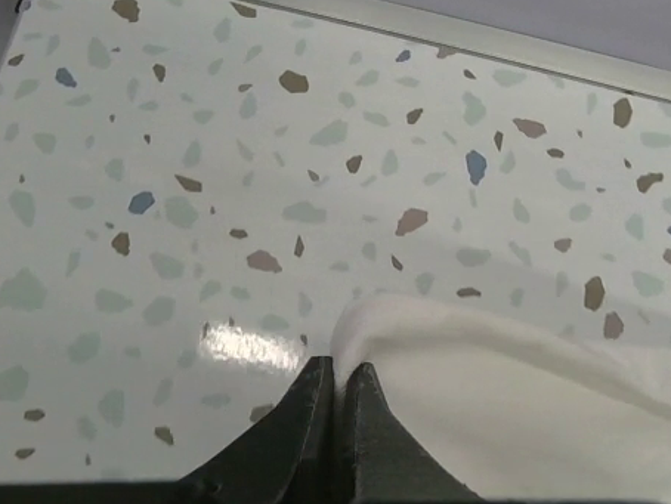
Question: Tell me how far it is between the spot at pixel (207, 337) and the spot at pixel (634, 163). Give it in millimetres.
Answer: 277

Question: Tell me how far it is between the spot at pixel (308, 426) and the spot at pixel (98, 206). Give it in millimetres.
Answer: 288

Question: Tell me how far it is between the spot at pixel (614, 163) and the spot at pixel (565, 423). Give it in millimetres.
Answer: 162

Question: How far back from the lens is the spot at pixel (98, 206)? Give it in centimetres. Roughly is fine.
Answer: 35

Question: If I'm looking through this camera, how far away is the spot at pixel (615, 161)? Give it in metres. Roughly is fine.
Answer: 0.35

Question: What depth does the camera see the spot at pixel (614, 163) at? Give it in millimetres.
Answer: 347

